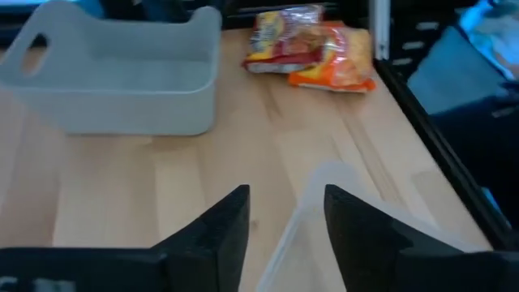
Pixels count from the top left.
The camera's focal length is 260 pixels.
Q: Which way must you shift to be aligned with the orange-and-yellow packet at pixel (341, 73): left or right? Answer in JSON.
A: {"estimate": "right"}
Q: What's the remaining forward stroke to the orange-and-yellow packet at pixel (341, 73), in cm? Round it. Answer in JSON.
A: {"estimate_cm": 26}
